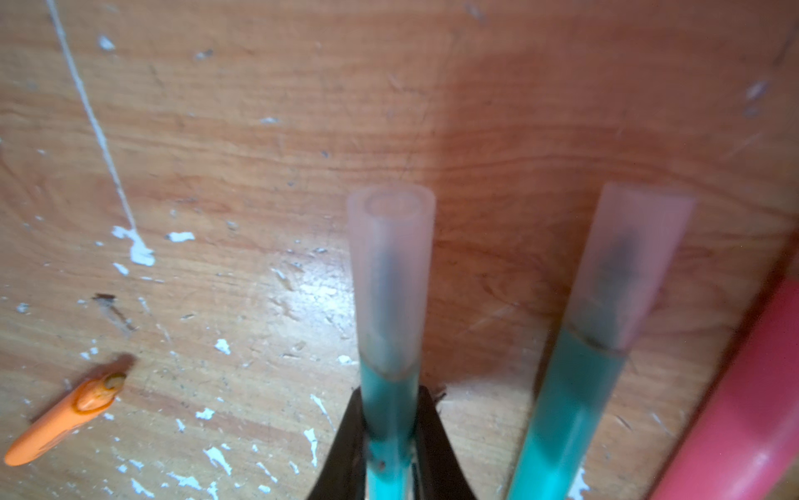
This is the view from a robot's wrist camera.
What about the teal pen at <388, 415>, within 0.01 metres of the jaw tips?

No

